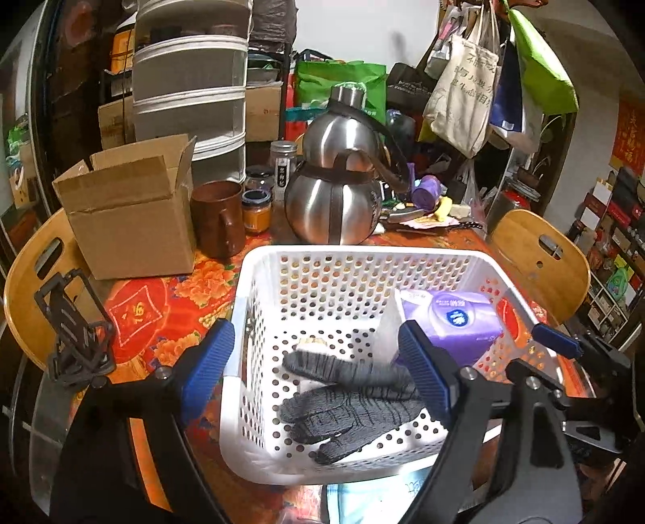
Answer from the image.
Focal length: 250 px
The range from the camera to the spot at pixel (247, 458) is 10.4 centimetres.
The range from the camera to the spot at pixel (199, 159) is 38.3 centimetres.
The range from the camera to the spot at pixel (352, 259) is 26.6 centimetres.
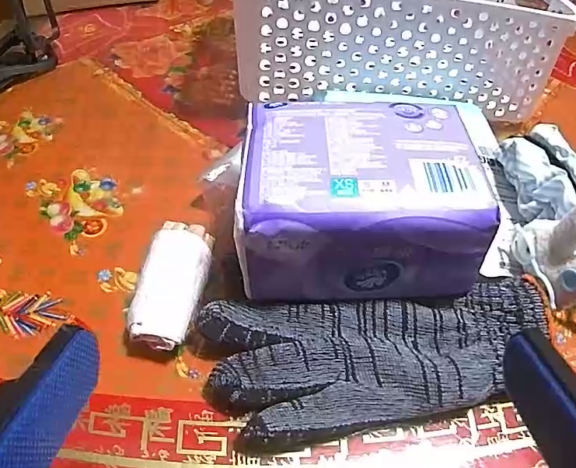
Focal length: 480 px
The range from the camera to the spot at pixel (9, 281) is 26.5 centimetres.
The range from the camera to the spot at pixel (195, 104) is 40.5 centimetres.
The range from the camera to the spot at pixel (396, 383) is 21.4 centimetres.
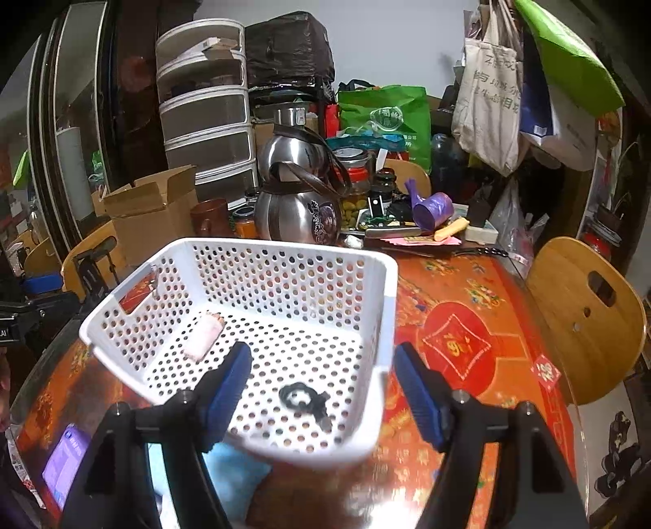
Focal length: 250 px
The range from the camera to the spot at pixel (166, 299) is 30.5 centimetres.
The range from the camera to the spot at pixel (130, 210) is 40.9 centimetres.
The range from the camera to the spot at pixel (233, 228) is 53.2 centimetres.
